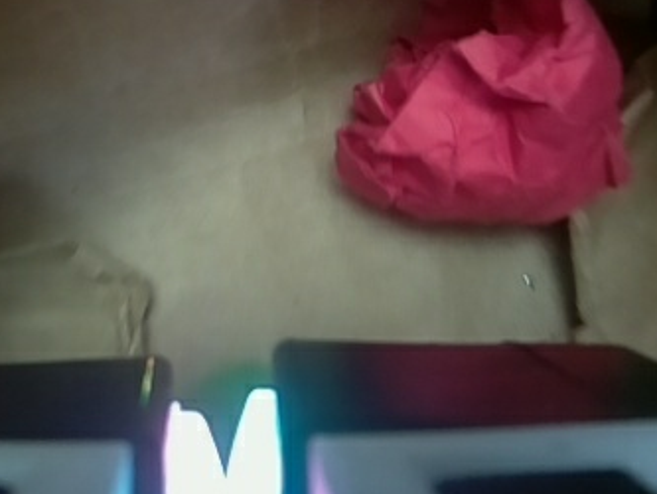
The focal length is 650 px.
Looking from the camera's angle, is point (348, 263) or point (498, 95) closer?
point (498, 95)

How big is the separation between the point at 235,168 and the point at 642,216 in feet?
0.32

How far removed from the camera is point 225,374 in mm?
151

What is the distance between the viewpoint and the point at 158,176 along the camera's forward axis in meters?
0.15

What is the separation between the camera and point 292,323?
155 millimetres

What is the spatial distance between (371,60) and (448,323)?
6.4 centimetres

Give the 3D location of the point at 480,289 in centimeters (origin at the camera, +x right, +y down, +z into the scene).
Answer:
(3.6, 1.0, 16.4)

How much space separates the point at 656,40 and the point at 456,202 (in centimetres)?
7.8

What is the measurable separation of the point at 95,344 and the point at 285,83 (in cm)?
7.4

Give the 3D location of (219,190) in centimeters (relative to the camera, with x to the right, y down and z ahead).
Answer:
(-2.5, -1.3, 15.1)

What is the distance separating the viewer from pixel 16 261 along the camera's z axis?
0.431 feet

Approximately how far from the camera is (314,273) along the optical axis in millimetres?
156

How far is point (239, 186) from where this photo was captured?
15.2 cm

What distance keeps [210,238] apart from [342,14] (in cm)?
5.9

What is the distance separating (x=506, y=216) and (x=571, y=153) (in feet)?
0.06

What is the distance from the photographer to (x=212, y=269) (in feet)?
0.49

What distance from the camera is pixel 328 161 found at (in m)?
0.16

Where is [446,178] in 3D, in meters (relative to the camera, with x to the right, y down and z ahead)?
(0.021, -0.012, 0.121)

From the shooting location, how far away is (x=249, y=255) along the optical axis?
0.502ft

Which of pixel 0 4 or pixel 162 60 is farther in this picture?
pixel 162 60

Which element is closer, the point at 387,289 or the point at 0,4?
the point at 0,4
